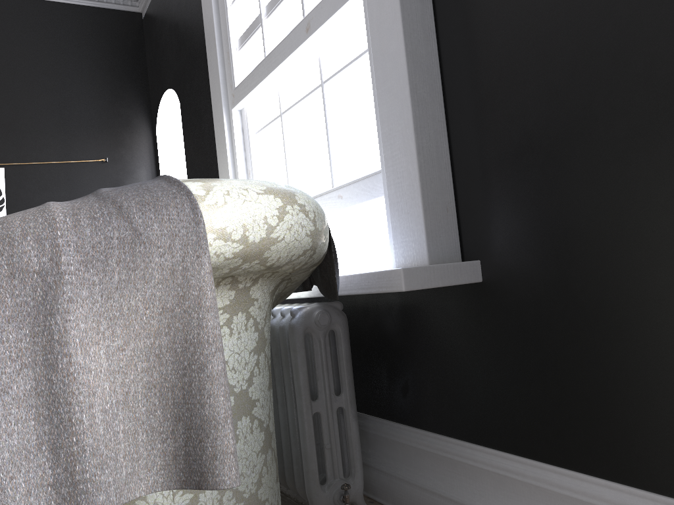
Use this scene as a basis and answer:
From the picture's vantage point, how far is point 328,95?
96.4 inches

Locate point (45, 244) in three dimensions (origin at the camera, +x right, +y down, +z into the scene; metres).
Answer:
(-0.44, -0.03, 0.88)

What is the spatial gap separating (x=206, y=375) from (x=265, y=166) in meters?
2.21

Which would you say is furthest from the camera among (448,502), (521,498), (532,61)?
(448,502)

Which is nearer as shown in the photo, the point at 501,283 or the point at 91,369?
the point at 91,369

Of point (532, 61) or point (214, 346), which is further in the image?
point (532, 61)

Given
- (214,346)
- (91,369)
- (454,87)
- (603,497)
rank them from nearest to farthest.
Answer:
(91,369), (214,346), (603,497), (454,87)

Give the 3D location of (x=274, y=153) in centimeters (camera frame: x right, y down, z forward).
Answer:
(-32, -56, 297)

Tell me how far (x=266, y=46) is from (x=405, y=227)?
4.73ft

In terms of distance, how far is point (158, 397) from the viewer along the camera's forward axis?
0.97 meters

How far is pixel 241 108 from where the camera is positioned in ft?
10.6

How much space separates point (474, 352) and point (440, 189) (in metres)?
0.53

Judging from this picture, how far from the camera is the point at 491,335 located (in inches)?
69.7

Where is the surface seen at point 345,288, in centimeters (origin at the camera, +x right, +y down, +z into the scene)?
(3, 8, 192)

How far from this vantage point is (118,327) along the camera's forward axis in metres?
0.94

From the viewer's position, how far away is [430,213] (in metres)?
1.80

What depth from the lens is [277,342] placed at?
7.38ft

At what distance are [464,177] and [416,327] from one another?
58 centimetres

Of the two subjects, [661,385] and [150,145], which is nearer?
[661,385]

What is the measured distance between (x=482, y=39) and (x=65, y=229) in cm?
131

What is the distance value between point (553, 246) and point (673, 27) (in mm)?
568

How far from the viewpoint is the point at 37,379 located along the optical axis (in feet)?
2.80

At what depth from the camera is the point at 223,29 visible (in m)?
3.24
